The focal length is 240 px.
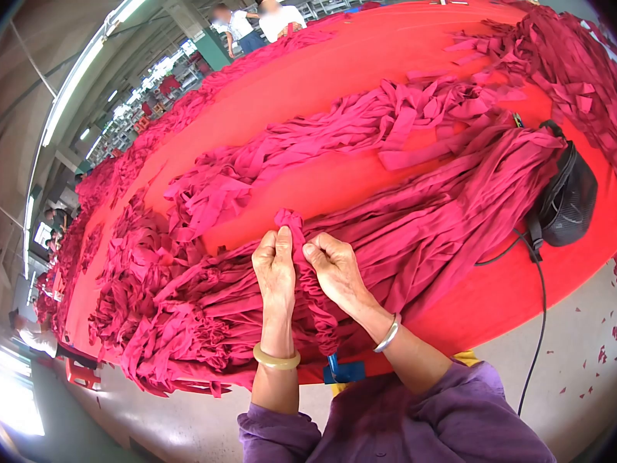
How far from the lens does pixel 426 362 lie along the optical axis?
242 millimetres

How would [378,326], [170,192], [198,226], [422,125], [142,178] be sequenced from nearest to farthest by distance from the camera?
[378,326], [422,125], [198,226], [170,192], [142,178]

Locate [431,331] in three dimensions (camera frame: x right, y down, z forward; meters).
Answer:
(0.197, 0.159, 0.319)

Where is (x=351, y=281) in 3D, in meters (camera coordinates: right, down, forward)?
(0.052, 0.059, 0.275)

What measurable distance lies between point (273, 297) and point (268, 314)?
2.5cm

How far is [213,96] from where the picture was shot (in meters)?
1.440

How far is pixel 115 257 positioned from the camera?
83.7 cm

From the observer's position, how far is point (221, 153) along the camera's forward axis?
77.6 centimetres

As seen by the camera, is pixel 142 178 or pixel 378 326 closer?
pixel 378 326

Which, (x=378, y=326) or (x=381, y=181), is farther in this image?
(x=381, y=181)

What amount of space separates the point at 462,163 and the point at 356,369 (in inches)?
17.06

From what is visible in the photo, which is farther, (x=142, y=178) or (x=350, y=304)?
(x=142, y=178)

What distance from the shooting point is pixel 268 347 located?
0.282 m

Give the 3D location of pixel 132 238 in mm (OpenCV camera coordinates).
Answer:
(-753, 32, 815)

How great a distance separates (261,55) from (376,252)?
165.7cm

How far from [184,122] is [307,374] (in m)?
1.665

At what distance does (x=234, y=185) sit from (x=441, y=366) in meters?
0.623

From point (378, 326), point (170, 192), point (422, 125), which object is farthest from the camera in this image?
point (170, 192)

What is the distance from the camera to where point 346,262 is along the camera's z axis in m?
0.282

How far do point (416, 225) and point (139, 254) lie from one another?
2.609 feet

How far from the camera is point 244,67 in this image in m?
1.379

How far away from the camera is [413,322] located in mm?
335

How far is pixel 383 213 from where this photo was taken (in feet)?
1.357
